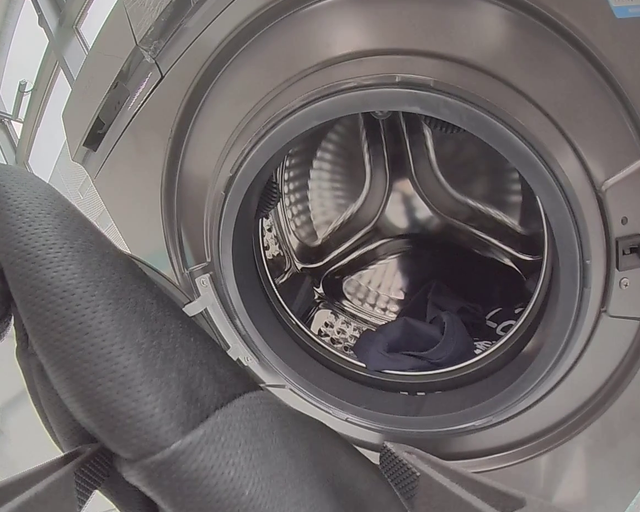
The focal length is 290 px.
Tell me whether the point at (x=202, y=285) is closer to the camera than the point at (x=174, y=90). Answer yes or no. Answer: no
How far does the point at (x=463, y=332) lie from the point of view of this shot (centimetres)? No need to be exact. Answer: around 34 cm
What depth would a depth sensor at the camera report for the point at (x=116, y=54) (centimetres)? No need to be exact. Answer: around 21 cm
In three-dimensional space, how far apart are the point at (x=463, y=332) and the point at (x=116, y=54) (centimetres)? No need to be exact. Answer: around 48 cm
what depth is the point at (x=439, y=348) at
Answer in centimetres. No need to be exact. Answer: around 33 cm
How far off is the point at (x=481, y=456) from whoever took this picture (centimetres)? No need to be exact. Answer: around 25 cm
